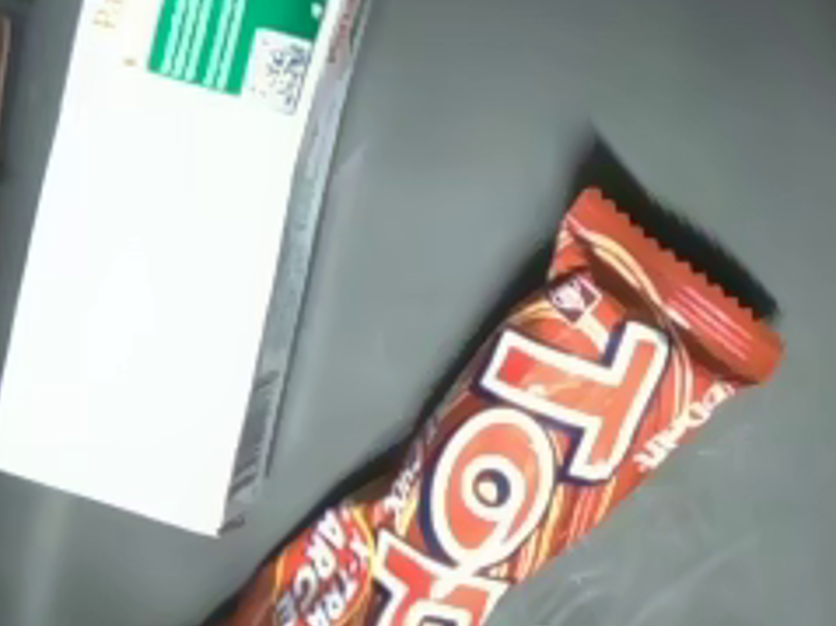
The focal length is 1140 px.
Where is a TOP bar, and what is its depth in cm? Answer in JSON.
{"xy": [431, 533], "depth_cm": 23.1}
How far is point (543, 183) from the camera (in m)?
0.243
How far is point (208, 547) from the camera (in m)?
0.257
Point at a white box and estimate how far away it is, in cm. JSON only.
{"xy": [190, 187], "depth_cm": 22.2}
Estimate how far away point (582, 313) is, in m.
0.223
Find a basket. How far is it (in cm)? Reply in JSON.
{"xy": [820, 187], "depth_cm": 24.1}
